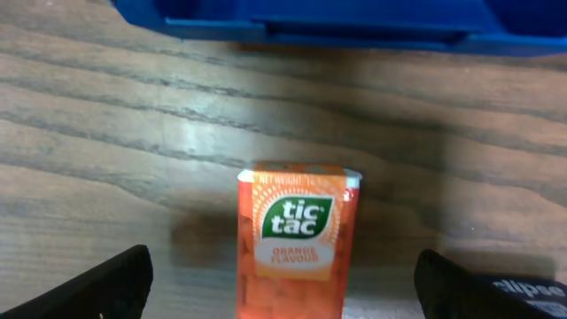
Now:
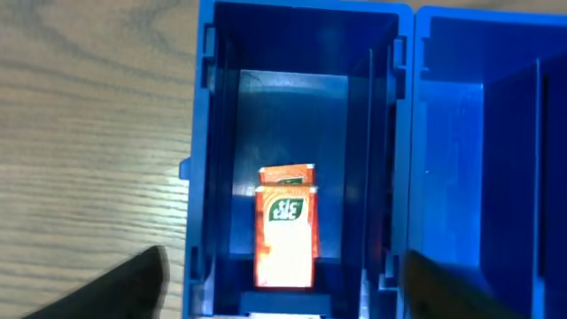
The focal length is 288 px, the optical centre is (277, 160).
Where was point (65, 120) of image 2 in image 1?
out of view
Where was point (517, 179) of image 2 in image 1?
out of view
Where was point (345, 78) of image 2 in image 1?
out of view
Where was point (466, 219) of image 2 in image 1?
out of view
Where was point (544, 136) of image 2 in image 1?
out of view
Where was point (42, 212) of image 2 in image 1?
out of view
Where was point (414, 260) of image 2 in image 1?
on the gripper
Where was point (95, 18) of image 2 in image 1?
out of view
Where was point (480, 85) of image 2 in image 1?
out of view
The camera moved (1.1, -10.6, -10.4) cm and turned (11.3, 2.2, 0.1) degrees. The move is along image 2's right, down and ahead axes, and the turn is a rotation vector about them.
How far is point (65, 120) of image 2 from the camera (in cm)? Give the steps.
Same point in image 1: out of view, so can't triangulate
Depth by eye ~ 20.9 cm
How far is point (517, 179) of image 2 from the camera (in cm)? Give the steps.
Same point in image 1: out of view, so can't triangulate
Depth by eye ~ 17.6 cm
